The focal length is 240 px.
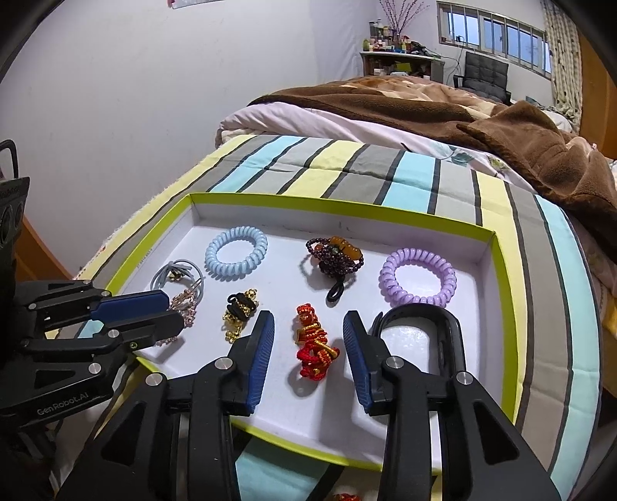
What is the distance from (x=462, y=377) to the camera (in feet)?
0.208

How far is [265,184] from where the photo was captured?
267 millimetres

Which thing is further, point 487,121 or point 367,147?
point 487,121

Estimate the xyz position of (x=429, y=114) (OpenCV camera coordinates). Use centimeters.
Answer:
(33.3, -39.2, 49.2)

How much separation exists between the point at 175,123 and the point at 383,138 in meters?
1.104

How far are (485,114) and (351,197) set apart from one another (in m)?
0.647

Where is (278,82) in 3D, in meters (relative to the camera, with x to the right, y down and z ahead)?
(-0.187, -1.188, 1.265)

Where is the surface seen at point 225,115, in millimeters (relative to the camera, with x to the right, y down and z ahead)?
(-473, -836, 1146)

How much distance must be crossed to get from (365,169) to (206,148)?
4.097 ft

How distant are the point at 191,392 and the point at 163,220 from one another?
183 millimetres

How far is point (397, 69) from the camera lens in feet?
5.463

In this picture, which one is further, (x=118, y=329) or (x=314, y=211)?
(x=314, y=211)

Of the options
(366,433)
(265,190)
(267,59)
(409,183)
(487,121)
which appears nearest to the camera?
(366,433)

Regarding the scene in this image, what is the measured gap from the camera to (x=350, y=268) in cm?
15.0

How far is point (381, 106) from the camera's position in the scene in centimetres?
52.8

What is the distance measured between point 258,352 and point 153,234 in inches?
6.63

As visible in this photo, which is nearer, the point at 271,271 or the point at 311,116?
the point at 271,271

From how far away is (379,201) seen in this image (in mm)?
217

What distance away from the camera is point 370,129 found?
0.433 m

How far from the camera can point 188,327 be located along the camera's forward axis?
0.151 meters

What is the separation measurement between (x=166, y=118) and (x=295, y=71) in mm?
975

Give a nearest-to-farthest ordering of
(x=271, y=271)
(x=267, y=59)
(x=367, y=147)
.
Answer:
(x=271, y=271), (x=367, y=147), (x=267, y=59)

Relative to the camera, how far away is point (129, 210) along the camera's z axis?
0.992 m
